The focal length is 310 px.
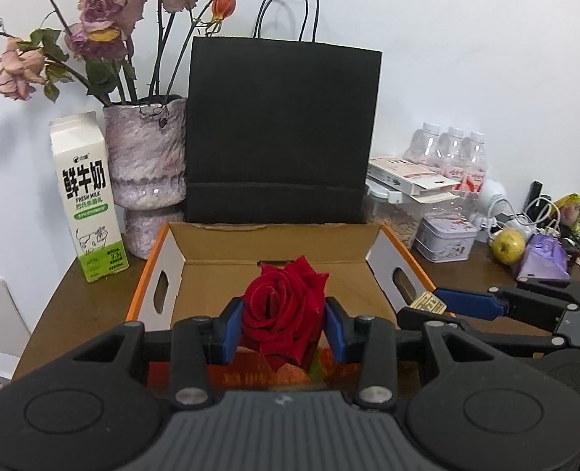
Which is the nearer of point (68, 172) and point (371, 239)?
point (68, 172)

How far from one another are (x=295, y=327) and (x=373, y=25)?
508 mm

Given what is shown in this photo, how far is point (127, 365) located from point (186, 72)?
0.48 m

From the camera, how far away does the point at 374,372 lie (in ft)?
0.23

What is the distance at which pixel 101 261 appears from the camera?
0.39m

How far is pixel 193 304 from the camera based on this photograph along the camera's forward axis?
38.5 centimetres

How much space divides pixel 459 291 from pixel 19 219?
75.7 centimetres

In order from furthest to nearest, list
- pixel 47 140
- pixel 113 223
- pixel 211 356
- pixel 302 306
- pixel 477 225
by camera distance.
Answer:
1. pixel 477 225
2. pixel 47 140
3. pixel 113 223
4. pixel 302 306
5. pixel 211 356

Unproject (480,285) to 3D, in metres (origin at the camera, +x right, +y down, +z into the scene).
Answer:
(0.324, 0.087, 0.461)

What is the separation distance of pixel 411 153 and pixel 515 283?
317 millimetres

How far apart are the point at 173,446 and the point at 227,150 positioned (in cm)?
39.2

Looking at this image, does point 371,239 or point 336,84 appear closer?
point 336,84

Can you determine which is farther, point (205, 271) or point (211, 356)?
point (205, 271)

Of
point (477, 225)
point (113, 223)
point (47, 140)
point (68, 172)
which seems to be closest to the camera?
point (68, 172)

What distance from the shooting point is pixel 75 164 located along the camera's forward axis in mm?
317

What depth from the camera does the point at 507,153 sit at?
1.904 ft

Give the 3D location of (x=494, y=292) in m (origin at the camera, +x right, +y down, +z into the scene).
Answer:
(0.135, 0.038, 0.173)

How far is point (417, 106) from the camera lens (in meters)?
0.51

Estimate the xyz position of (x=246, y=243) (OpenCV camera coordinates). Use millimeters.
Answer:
(-63, 11, 453)

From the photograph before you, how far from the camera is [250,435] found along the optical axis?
0.159 feet

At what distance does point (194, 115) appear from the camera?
1.214 ft

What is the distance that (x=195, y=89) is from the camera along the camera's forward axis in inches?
13.96

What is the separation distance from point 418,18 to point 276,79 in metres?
0.31
